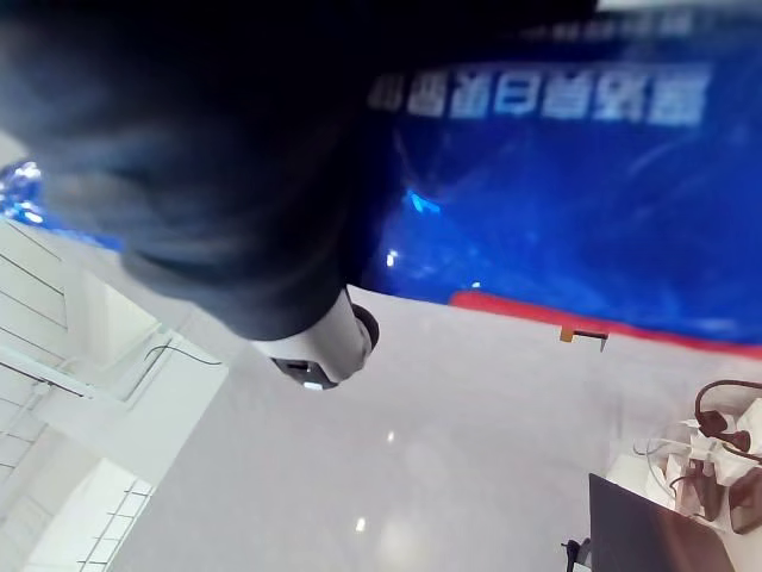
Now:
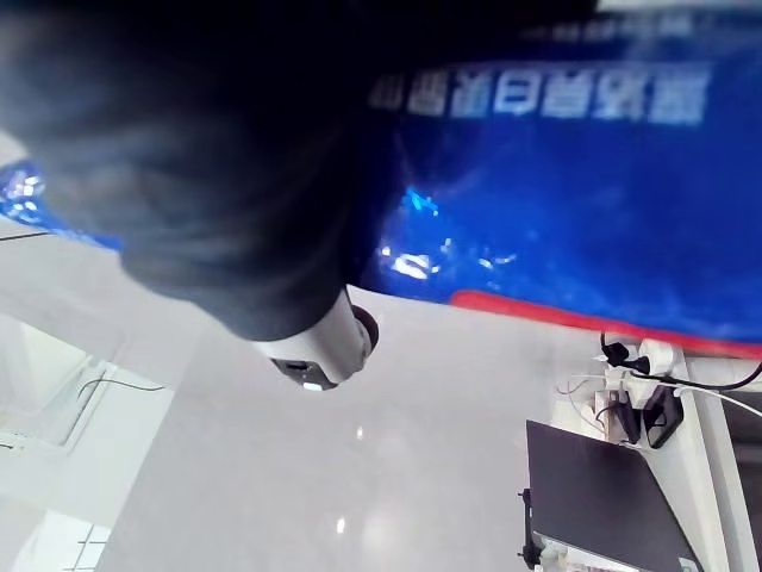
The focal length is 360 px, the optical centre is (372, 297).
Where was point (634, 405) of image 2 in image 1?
[719, 481]
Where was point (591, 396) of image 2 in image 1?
[663, 457]
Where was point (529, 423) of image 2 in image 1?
[592, 477]
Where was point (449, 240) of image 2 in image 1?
moved
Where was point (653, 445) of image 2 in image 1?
[736, 529]
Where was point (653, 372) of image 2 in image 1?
[752, 451]
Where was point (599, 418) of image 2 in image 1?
[673, 486]
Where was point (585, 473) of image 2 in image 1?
[652, 546]
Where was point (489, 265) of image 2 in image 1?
moved
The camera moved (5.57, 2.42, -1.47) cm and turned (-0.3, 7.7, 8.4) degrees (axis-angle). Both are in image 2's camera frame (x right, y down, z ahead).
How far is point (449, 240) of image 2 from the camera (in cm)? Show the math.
Same point in image 1: it moved, so can't triangulate
Depth: about 8.1 cm
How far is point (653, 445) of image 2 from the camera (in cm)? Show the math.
Same point in image 1: (736, 529)
Lens distortion: too large to triangulate
Depth: about 86.4 cm
